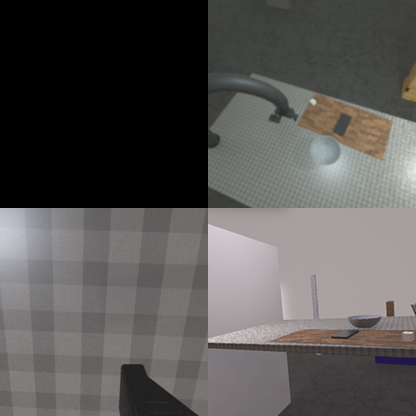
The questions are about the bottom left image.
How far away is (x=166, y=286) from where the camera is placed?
0.12 m

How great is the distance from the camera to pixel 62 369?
142mm

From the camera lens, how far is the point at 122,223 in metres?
0.11

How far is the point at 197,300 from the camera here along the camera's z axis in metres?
0.13

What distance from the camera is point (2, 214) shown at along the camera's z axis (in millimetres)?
111

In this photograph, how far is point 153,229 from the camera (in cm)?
11.5

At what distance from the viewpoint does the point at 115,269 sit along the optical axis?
0.12 meters

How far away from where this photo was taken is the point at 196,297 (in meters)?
0.13
